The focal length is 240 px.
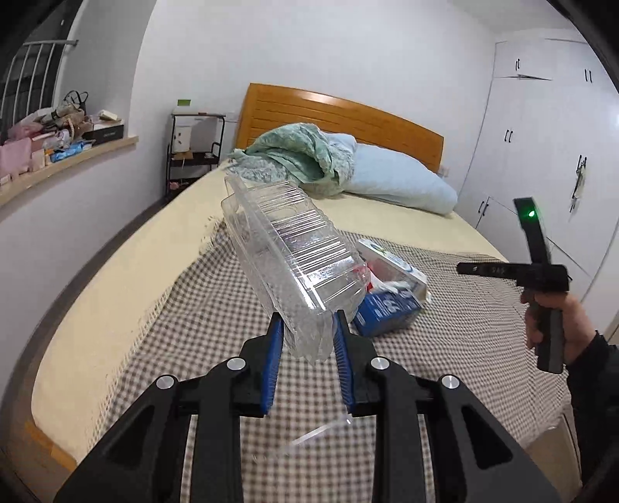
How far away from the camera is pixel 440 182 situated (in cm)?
131.7

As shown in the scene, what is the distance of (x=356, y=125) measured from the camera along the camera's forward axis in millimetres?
1672

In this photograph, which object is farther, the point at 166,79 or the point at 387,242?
the point at 166,79

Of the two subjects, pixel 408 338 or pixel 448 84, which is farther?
pixel 448 84

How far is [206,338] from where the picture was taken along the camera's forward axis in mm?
341

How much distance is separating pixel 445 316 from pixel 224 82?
207.6 centimetres

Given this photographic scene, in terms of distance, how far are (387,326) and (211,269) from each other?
0.367 metres

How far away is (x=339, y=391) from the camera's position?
314 mm

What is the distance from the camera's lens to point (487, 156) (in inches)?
64.86

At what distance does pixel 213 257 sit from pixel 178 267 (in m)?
0.085

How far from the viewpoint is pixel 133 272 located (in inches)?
16.32

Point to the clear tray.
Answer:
(294, 255)

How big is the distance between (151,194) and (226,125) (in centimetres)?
80.5

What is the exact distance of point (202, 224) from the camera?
2.131 feet

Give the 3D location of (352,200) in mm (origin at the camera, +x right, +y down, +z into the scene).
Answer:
(240, -313, 1201)

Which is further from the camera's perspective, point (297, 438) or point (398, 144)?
point (398, 144)

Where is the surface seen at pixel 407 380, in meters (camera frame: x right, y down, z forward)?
(0.033, 0.039, 0.066)

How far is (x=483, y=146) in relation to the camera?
1.685 metres
